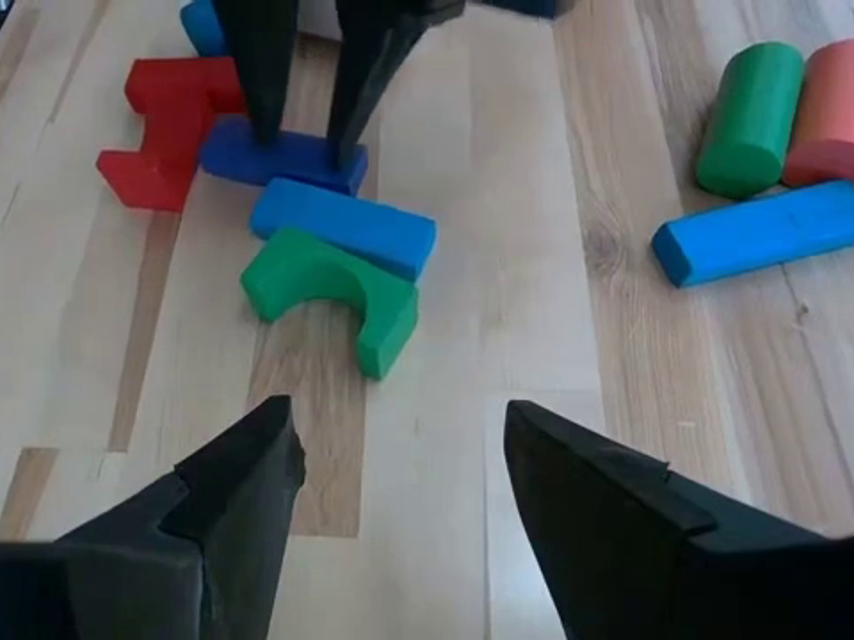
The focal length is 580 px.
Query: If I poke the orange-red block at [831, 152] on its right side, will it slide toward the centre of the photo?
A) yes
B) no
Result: A) yes
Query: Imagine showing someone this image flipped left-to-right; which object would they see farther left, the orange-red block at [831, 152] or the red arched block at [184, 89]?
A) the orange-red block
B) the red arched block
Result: A) the orange-red block
